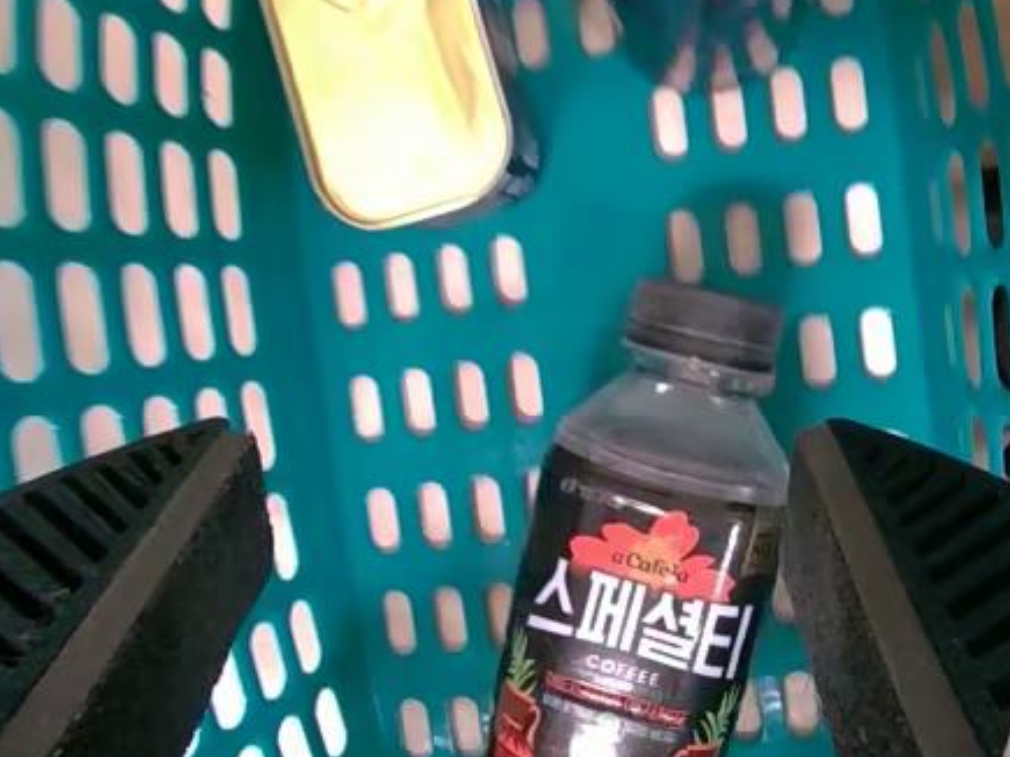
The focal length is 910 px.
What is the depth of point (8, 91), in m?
0.196
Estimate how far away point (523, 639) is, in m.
0.230
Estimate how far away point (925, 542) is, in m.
0.095
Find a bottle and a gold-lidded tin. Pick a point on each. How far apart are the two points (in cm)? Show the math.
Bottle: pixel (648, 553), depth: about 21.6 cm
Gold-lidded tin: pixel (381, 5), depth: about 23.5 cm
Offset in the image plane: about 15.5 cm
Depth offset = 23.5 - 21.6 = 1.9 cm
Distance = sqrt(offset in the image plane^2 + depth offset^2) = sqrt(15.5^2 + 1.9^2) = 15.6 cm
